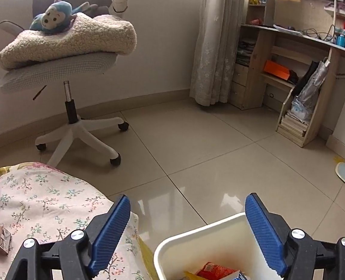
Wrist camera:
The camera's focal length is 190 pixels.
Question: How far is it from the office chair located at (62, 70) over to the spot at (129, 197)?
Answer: ~528 mm

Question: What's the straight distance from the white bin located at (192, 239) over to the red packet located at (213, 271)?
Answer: ~185 mm

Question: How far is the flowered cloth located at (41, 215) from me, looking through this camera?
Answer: ~297 mm

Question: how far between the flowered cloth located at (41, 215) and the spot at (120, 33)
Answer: ~553 mm

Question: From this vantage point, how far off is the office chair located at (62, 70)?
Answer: ~501 mm

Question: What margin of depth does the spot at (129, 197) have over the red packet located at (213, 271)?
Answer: ~319 mm

